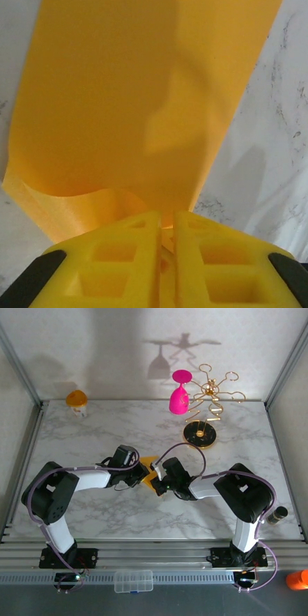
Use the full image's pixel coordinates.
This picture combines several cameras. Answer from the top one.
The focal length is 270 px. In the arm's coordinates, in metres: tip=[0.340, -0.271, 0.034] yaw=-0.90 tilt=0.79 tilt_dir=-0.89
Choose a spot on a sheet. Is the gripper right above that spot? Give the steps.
Sheet: at (138, 92)
Spot straight below the gripper: (132, 197)
Offset right in the picture ≈ 0.007 m
Offset up in the picture ≈ 0.041 m
Picture right, in the arm's axes = (cos(yaw), sin(yaw)) = (cos(-0.90), sin(-0.90)) = (0.622, -0.783)
Picture up, in the arm's axes = (-sin(yaw), cos(yaw)) = (0.783, 0.622)
Move = offset right * picture right + offset up * picture up = 0.007 * (0.622, -0.783) + 0.041 * (0.783, 0.622) = (0.036, 0.020) m
New position = tip + move = (0.340, -0.271) + (0.036, 0.020) = (0.376, -0.251) m
Length of the move = sqrt(0.036^2 + 0.020^2) = 0.041 m
Lined up (within 0.02 m)? 0.041 >= 0.02, so no
